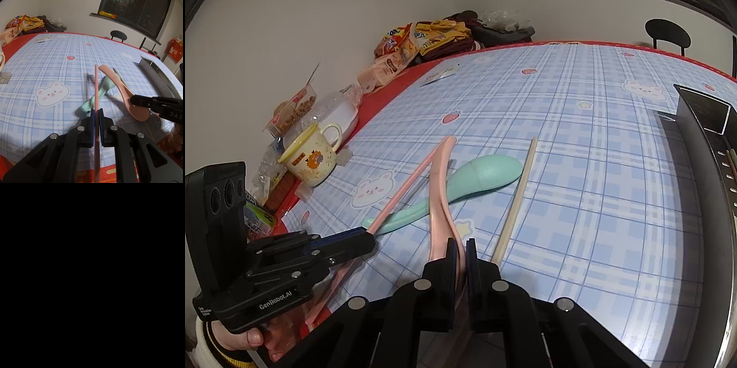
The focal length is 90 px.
Kindly provide the distance between the pink chopstick @ x=96, y=87 and the spot at pixel x=77, y=54. (Unit: m) A rough figure will do.
Approx. 0.17 m.
Next, the distance between the table @ x=40, y=70 and the spot at pixel x=50, y=102. (Unit: m) A rough figure will do.
Approx. 0.10 m.
Distance from the spot at pixel x=64, y=99 to the spot at pixel x=106, y=38 (m)? A rough figure will do.
Approx. 0.55 m.
Give the depth of the table @ x=40, y=70 relative to the camera. (Unit: m) A rough figure will do.
Approx. 0.18 m.
Which is closest to the camera between the spot at pixel x=77, y=54 and the pink chopstick @ x=96, y=87?
The pink chopstick @ x=96, y=87.
